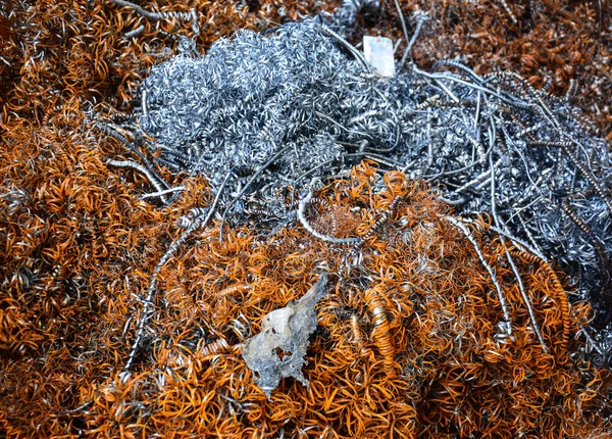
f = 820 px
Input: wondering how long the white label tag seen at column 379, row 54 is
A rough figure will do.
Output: ~0.1 m
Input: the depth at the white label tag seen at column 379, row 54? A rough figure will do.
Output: ~1.7 m
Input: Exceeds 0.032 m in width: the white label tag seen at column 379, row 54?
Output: yes
